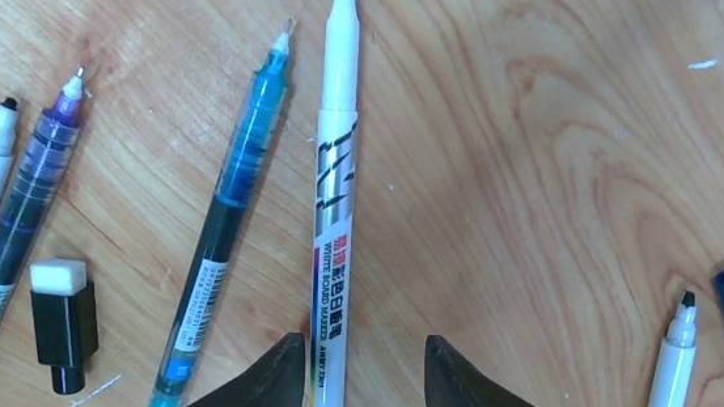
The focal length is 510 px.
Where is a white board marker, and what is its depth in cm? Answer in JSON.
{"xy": [333, 203], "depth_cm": 13.4}
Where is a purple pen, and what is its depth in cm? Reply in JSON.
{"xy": [17, 217], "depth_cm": 13.6}
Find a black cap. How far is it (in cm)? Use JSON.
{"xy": [60, 322], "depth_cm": 14.3}
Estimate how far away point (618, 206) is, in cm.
14.2
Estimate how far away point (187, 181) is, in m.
0.140
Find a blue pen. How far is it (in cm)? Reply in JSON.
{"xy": [221, 230], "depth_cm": 13.6}
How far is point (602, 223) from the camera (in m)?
0.144
